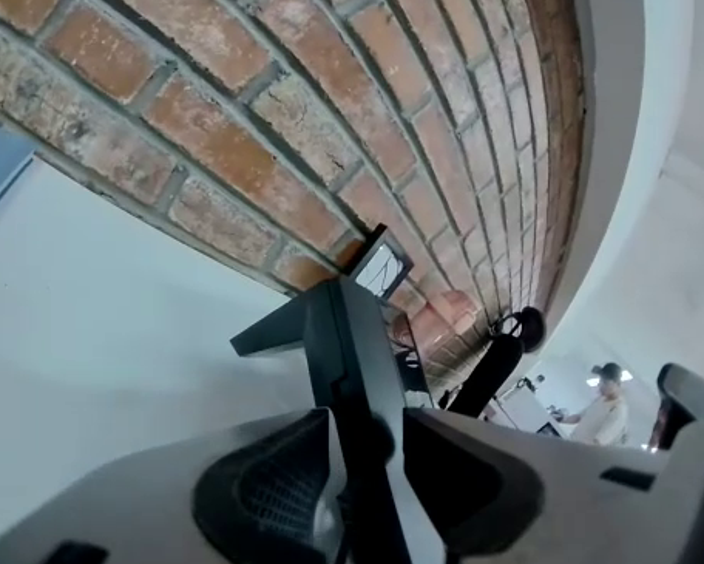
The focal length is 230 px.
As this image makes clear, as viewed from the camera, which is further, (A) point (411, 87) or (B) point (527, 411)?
(B) point (527, 411)

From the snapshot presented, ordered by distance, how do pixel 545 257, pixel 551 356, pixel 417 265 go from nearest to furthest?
pixel 417 265 → pixel 545 257 → pixel 551 356

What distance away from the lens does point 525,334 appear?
2.203 ft

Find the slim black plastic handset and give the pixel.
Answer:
[360, 391]

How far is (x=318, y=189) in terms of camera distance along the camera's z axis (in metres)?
0.240

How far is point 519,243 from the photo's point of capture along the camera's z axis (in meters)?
0.521

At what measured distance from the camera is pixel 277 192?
0.223 metres

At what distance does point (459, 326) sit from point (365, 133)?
31.1 cm

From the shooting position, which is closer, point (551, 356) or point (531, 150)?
point (531, 150)

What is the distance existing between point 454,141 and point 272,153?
23.1 centimetres

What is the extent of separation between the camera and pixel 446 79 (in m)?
0.210

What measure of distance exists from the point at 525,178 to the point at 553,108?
0.151m

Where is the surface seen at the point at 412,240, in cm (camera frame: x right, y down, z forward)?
(9.4, -6.5, 34.8)

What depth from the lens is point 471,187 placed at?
33.2 cm

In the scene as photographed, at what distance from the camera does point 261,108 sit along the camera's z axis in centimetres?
17.1

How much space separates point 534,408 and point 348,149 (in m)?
1.791

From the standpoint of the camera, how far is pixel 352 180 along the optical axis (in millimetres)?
250

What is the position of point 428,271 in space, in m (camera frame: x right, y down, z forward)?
(0.141, -0.021, 0.414)
